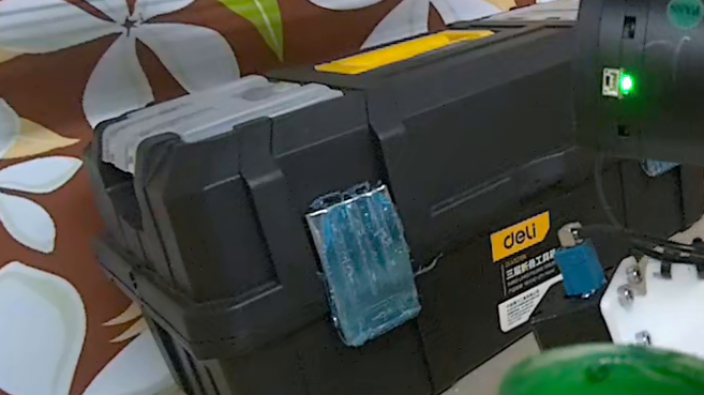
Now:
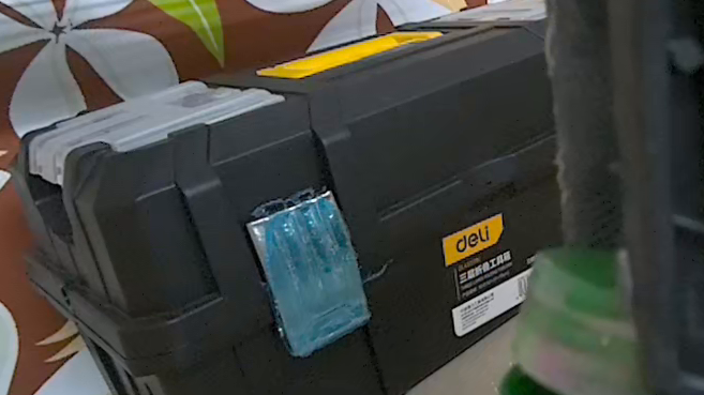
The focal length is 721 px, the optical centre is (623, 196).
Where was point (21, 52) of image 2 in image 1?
[95, 45]
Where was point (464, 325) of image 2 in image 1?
[510, 321]
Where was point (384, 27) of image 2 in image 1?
[435, 25]
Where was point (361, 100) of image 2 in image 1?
[415, 96]
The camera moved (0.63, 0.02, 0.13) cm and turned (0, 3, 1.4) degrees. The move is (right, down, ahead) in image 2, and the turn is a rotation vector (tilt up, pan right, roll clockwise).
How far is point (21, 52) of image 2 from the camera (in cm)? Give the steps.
Match in image 1: (95, 45)
Lens distortion: small, but non-square pixels can throw off triangulation
Estimated depth ≈ 46.7 cm
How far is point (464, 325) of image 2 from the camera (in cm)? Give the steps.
Match in image 1: (510, 321)
Lens distortion: small, but non-square pixels can throw off triangulation
Estimated depth ≈ 47.8 cm
